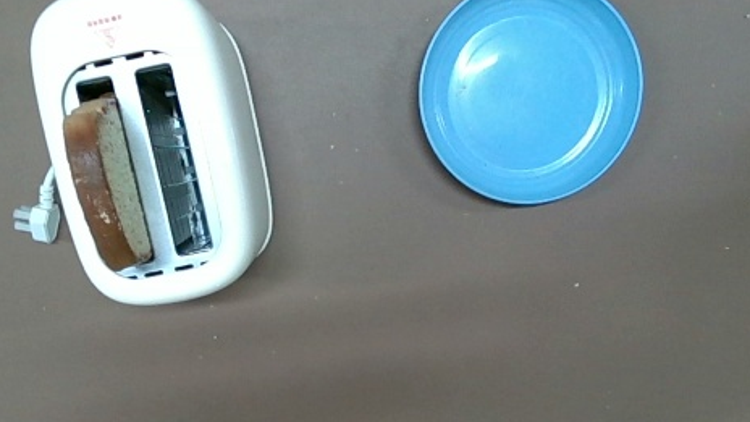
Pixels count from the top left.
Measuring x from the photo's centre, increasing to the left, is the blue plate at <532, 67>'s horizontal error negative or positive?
negative
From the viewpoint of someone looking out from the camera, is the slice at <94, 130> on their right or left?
left
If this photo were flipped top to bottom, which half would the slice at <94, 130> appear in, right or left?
left
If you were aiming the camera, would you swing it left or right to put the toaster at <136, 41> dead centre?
left
